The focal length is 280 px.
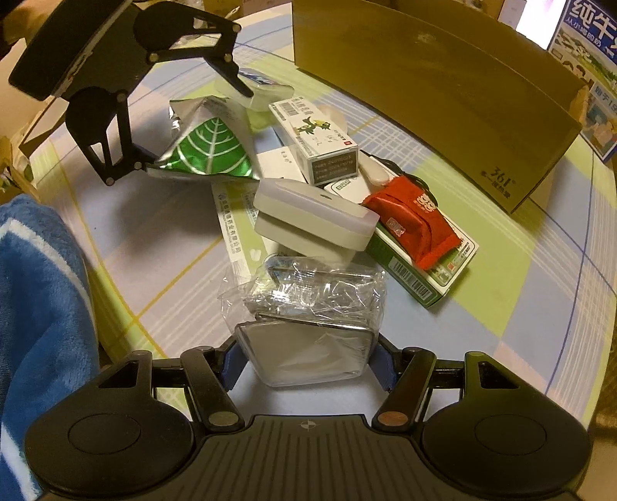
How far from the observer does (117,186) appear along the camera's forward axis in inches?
9.64

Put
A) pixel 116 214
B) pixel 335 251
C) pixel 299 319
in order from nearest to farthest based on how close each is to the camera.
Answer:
pixel 299 319, pixel 335 251, pixel 116 214

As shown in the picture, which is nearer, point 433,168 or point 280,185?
point 280,185

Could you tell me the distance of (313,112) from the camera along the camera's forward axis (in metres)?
0.23

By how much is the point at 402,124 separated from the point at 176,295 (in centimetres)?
27.7

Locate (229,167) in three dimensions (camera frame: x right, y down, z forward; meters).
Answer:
(-0.055, -0.070, 0.190)

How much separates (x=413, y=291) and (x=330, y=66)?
0.28 m

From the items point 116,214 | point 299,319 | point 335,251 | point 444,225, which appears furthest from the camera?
point 116,214

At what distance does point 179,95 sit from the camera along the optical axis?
308mm

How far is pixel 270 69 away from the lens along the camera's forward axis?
329 mm

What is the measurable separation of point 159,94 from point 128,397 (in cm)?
40.6

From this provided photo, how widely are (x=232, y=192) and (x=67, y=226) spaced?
198mm

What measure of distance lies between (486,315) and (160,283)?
25.9 cm

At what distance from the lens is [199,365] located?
0.266 ft

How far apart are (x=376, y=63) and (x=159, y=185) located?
0.25 metres

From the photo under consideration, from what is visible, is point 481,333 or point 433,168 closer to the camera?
point 481,333

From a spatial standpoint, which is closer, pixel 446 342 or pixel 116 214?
pixel 446 342

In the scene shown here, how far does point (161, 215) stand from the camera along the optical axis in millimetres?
229

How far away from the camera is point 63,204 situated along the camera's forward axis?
23.7 cm

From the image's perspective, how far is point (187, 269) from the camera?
0.685 feet

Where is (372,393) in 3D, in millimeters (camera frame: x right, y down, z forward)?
(43, 84, 174)

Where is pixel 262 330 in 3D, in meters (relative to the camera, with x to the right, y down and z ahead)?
(-0.017, 0.025, 0.109)

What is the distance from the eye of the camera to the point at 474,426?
0.161 ft
